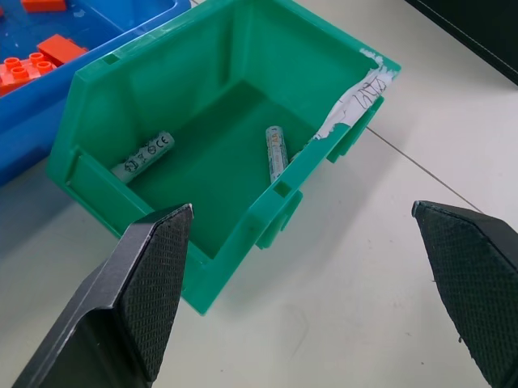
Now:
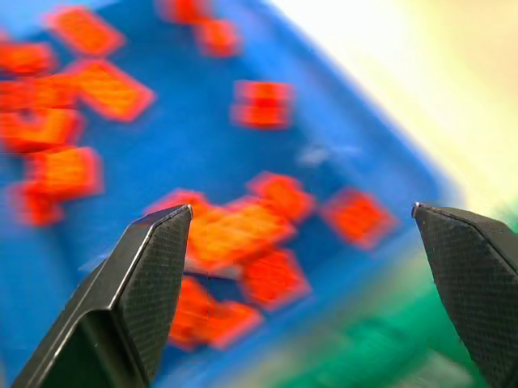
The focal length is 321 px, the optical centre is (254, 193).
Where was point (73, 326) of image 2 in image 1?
on the gripper
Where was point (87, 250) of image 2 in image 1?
out of view
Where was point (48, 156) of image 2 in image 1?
out of view
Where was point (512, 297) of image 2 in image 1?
on the gripper
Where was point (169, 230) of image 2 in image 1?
on the gripper
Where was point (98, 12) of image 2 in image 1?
out of view
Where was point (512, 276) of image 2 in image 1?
on the gripper
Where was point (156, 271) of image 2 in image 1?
on the gripper
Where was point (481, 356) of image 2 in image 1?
on the gripper
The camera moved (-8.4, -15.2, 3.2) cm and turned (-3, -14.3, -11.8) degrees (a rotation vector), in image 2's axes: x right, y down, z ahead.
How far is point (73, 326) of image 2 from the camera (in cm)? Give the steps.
In image 1: it moves with the camera, so can't triangulate
Estimated depth: about 5.4 cm
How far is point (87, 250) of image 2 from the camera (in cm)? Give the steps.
In image 1: out of view, so can't triangulate
Estimated depth: about 20.2 cm
